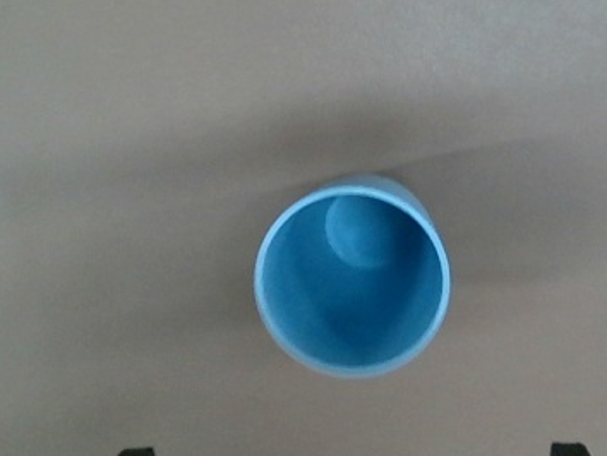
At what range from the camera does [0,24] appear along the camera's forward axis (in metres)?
0.37

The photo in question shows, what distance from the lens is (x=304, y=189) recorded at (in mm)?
365

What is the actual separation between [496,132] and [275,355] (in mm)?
178

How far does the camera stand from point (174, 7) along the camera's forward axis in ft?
1.16

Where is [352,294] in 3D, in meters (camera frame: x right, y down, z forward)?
(0.026, 0.034, 0.347)

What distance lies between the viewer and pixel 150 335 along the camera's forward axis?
0.40 metres

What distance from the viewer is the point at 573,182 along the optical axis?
1.110 ft

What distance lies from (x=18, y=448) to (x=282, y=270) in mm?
239

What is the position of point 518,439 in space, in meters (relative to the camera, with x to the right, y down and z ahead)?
(0.126, 0.124, 0.377)

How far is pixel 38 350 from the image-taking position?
415 mm

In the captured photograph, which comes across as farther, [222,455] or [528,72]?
[222,455]

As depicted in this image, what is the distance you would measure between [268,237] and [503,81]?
15.7cm

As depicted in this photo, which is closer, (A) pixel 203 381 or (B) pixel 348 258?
(B) pixel 348 258

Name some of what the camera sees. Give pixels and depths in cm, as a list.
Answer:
- cup (352, 280): 36.0 cm

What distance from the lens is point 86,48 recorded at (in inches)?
14.46

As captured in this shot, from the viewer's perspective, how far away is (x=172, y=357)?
1.318ft

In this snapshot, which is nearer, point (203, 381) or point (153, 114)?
point (153, 114)

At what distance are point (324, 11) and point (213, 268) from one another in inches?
6.04
